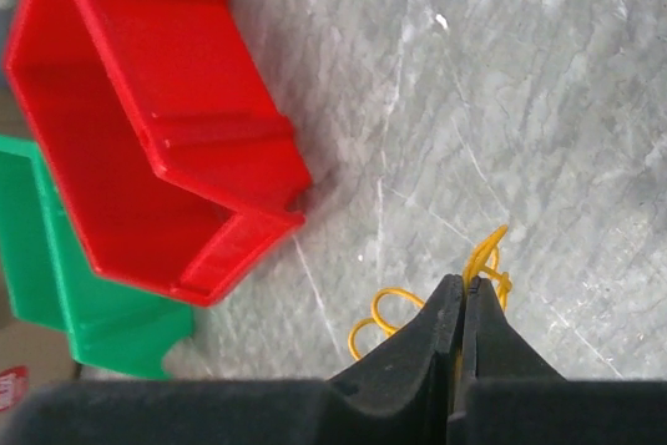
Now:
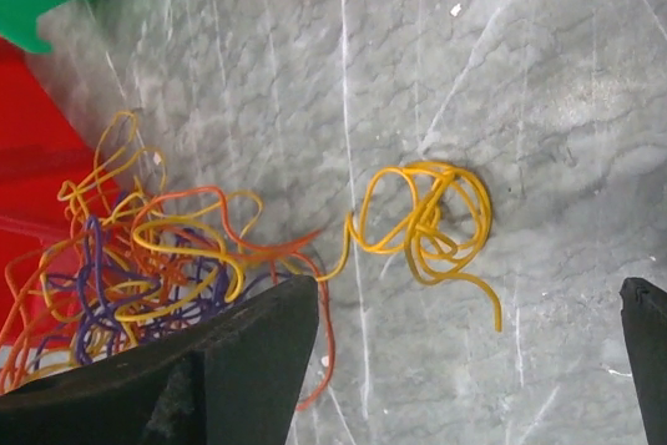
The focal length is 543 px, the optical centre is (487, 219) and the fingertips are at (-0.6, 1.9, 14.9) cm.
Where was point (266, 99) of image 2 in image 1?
[293, 353]
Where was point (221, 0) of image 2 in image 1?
[254, 304]
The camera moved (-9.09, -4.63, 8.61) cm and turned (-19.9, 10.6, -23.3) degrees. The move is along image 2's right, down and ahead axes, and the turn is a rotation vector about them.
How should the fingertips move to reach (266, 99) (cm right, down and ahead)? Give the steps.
In image 1: (293, 353)
Lens distortion: small
Corrected for the turn = (293, 353) rotated by (19.9, -10.6, 23.3) degrees = (169, 52)
Parallax in x = 169 − 266 = -97 px
Pixels from centre = 169 − 487 = -318 px
Depth = (focal length × move right − pixels from centre × move ahead) / parallax = (543 × (-9.09) − (-318) × 8.61) / (-97) = (-4935.87 − (-2737.98)) / (-97) = -2197.89 / (-97) = 22.7 cm
Right of the camera = (x − centre x) × depth / focal length = (266 − 487) × 22.7 / 543 = -9.2 cm
Down from the camera = (y − centre y) × depth / focal length = (99 − 219) × 22.7 / 543 = -5.0 cm
Offset = (right, down, depth) − fingertips = (-9.2, -5.0, 22.7) − (-0.6, 1.9, 14.9) = (-8.6, -6.9, 7.8) cm
Between the fingers? no
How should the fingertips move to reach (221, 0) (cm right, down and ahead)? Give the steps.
In image 1: (254, 304)
Lens distortion: small
Corrected for the turn = (254, 304) rotated by (19.9, -10.6, 23.3) degrees = (136, -21)
Parallax in x = 136 − 221 = -85 px
Pixels from centre = 136 − 487 = -351 px
Depth = (focal length × move right − pixels from centre × move ahead) / parallax = (543 × (-9.09) − (-351) × 8.61) / (-85) = (-4935.87 − (-3022.11)) / (-85) = -1913.76 / (-85) = 22.5 cm
Right of the camera ≈ -11.2 cm
Down from the camera ≈ -9.2 cm
Offset = (right, down, depth) − fingertips = (-11.2, -9.2, 22.5) − (-0.6, 1.9, 14.9) = (-10.6, -11.1, 7.6) cm
Between the fingers? no
